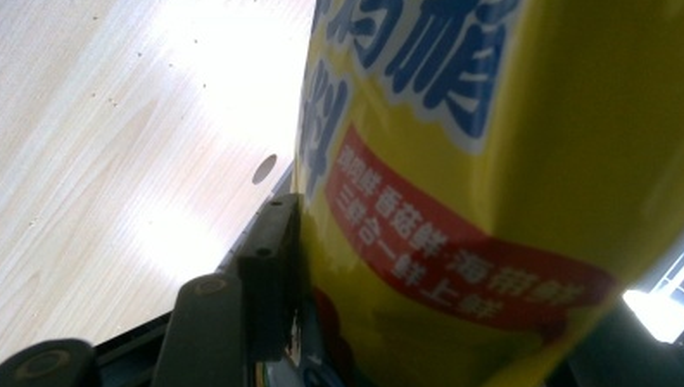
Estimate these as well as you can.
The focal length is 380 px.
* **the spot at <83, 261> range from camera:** 0.290 m
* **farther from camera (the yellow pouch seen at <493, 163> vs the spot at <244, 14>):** the spot at <244, 14>
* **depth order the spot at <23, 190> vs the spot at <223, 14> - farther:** the spot at <223, 14>
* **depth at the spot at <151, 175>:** 0.299 m
